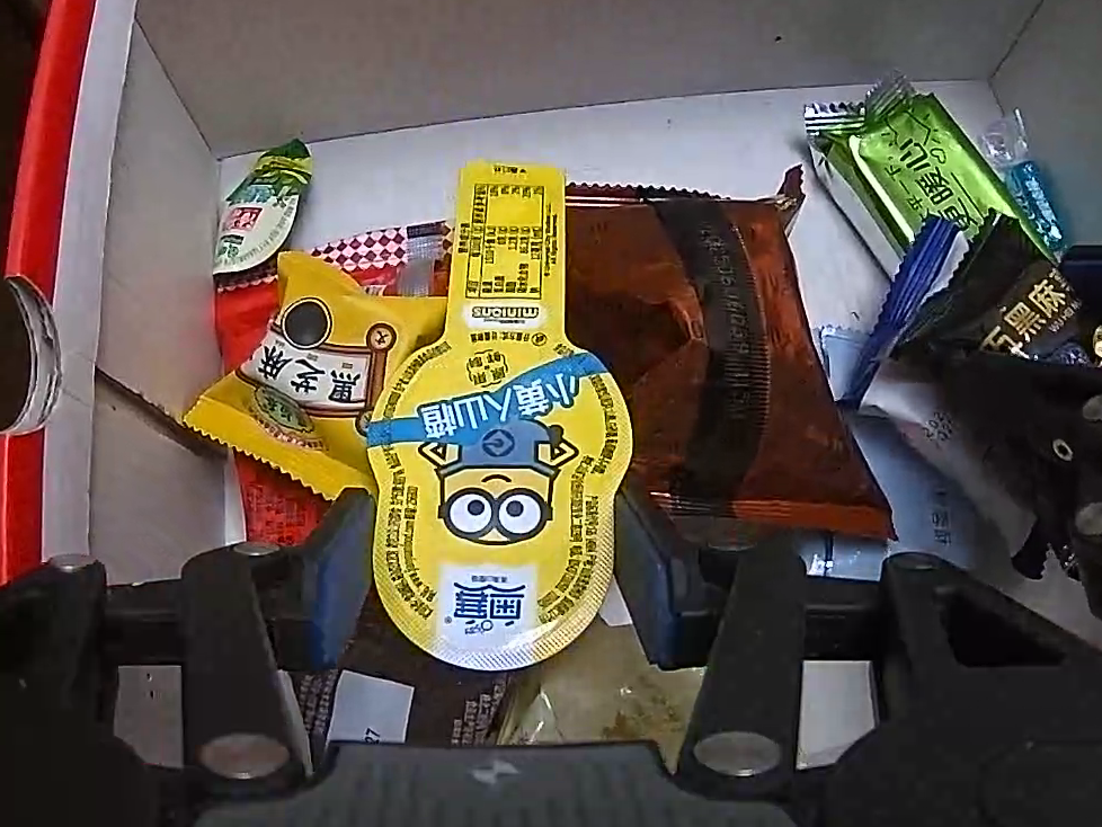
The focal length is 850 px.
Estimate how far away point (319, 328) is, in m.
0.180
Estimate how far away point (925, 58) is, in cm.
24.4
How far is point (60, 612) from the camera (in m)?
0.077
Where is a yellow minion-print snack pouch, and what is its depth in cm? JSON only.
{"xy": [498, 432], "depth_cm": 15.8}
